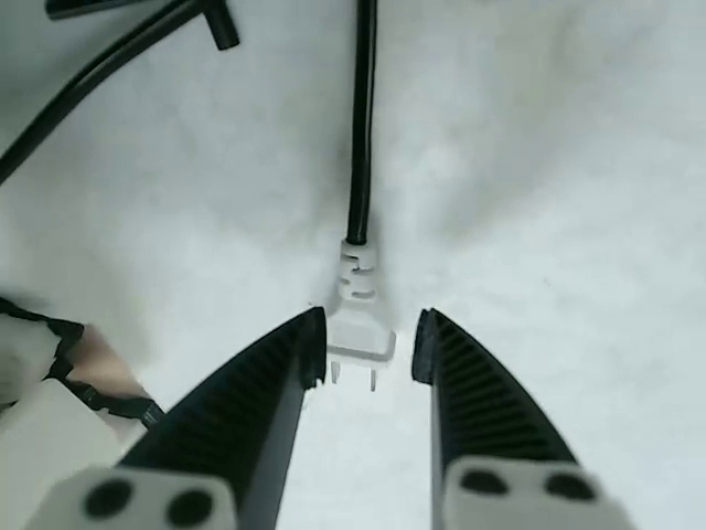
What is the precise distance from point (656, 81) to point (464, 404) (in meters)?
0.079

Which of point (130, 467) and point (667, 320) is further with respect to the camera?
point (667, 320)

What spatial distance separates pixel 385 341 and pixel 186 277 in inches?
2.59

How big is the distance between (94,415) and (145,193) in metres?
0.088

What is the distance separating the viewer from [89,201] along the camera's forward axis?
0.150 meters

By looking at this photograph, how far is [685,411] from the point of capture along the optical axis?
15.1 centimetres

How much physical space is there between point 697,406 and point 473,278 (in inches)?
3.13

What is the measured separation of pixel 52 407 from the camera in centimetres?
17.4

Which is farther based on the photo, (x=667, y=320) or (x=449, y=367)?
(x=667, y=320)

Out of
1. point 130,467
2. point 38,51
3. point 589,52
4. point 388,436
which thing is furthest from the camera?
point 388,436

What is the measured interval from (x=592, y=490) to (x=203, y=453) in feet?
0.199

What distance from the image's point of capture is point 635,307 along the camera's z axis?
0.444 feet

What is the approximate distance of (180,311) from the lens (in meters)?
0.168

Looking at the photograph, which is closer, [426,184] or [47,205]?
[426,184]

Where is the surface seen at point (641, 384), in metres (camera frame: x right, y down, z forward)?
(0.087, 0.038, 0.149)

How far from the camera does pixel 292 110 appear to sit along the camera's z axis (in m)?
0.124

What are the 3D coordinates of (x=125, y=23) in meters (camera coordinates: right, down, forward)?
(-0.053, -0.055, 0.119)

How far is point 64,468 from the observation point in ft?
0.552

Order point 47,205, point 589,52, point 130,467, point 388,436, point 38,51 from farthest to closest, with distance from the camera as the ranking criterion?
point 388,436, point 47,205, point 38,51, point 589,52, point 130,467

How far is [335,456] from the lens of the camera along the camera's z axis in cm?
19.4

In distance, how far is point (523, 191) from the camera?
0.407 feet

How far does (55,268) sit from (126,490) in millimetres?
119

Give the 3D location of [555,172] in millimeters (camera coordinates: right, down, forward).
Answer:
(50, -20, 120)
